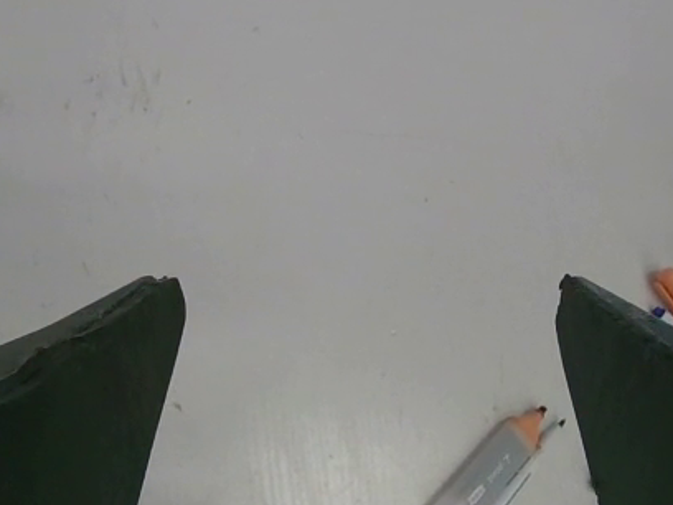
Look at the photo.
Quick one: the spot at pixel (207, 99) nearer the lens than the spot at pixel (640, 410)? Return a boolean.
False

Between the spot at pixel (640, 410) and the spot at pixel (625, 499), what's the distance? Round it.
approx 2 cm

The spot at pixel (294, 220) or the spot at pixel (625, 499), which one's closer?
The spot at pixel (625, 499) is in front.

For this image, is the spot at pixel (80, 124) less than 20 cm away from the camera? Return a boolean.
False

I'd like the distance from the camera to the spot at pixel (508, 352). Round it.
Maybe 43 cm.

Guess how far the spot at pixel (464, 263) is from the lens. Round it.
Somewhere near 44 cm.

